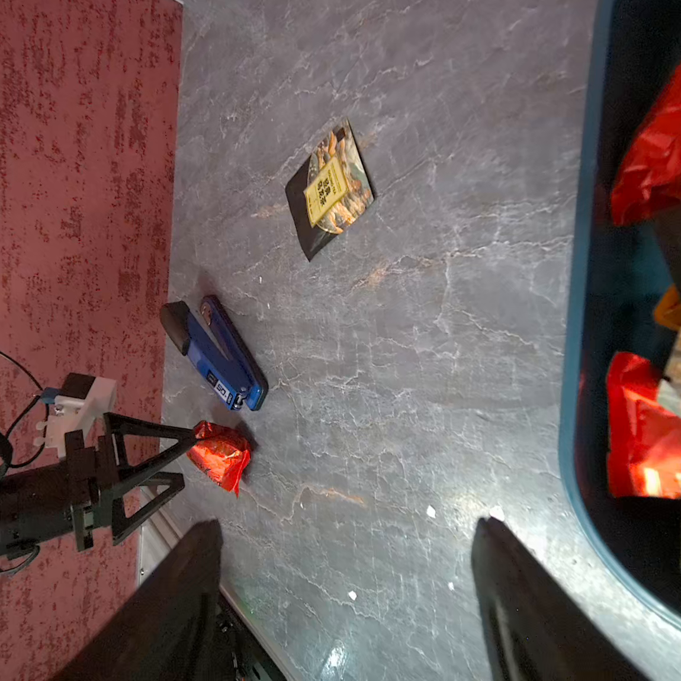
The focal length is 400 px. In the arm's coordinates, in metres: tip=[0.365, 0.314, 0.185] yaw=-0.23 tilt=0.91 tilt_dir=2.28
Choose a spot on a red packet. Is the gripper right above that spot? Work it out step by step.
Red packet: at (646, 430)
Where the gripper would land: (573, 426)
Offset right in the image ≈ 0.038 m
Offset up in the image ≈ 0.012 m
Image right, in the arm's axes = (cos(yaw), sin(yaw)) = (cos(-0.23), sin(-0.23)) = (0.974, -0.228)
Image up, in the arm's axes = (-sin(yaw), cos(yaw)) = (0.228, 0.974)
Move = offset right × image right + offset up × image up = 0.038 × (0.974, -0.228) + 0.012 × (0.228, 0.974) = (0.040, 0.003) m
New position = tip + move = (0.365, 0.314) + (0.040, 0.003) = (0.405, 0.317) m
Length of the move = √(0.040² + 0.003²) = 0.040 m
Lined up (within 0.02 m)? 0.040 ≥ 0.02, so no
